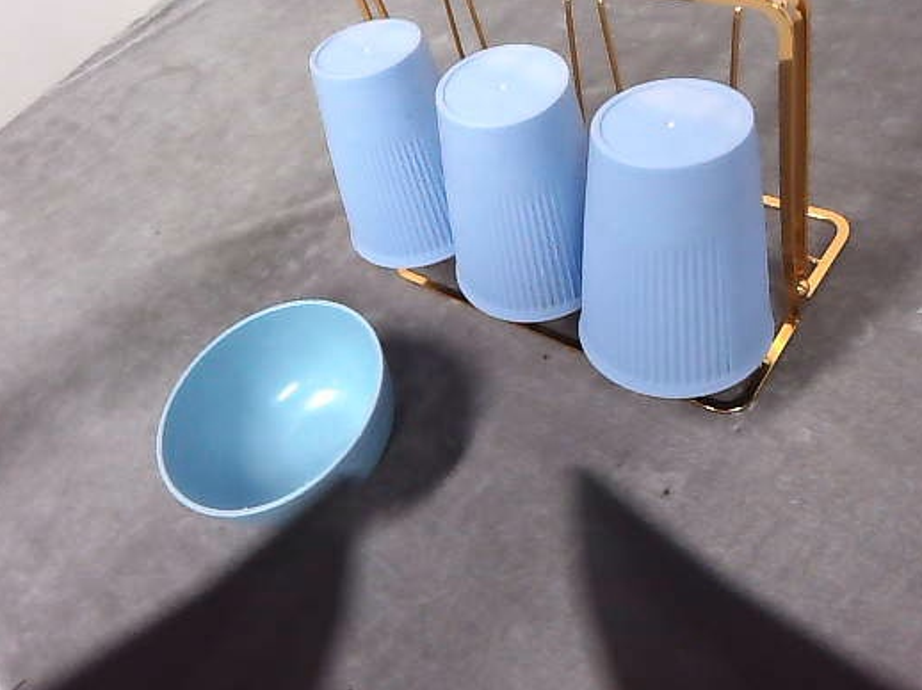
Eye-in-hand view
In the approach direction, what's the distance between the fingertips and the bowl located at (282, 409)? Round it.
About 28 cm along the axis.
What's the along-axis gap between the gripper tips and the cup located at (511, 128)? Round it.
That'd be 22 cm.
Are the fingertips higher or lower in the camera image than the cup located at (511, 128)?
The fingertips are lower in the camera image.
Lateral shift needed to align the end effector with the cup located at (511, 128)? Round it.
Around 2 cm right.
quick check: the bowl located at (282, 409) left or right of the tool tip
Looks like left.
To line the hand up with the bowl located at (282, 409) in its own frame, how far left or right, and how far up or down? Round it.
Go 10 cm left and 14 cm down.
